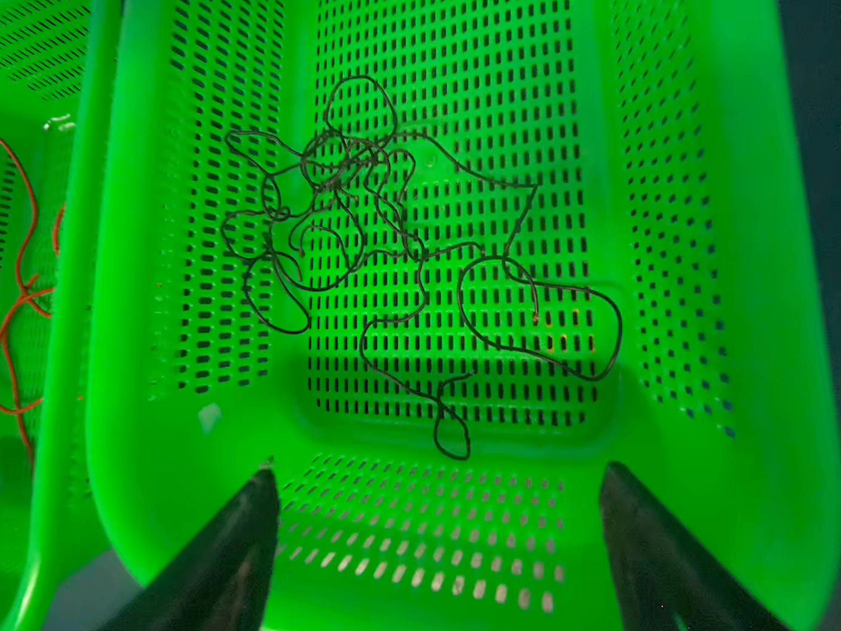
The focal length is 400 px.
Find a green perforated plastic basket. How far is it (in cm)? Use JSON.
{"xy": [578, 50], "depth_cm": 21.9}
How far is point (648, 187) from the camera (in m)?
0.175
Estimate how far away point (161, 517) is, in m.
0.170
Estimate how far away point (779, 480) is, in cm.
10.5
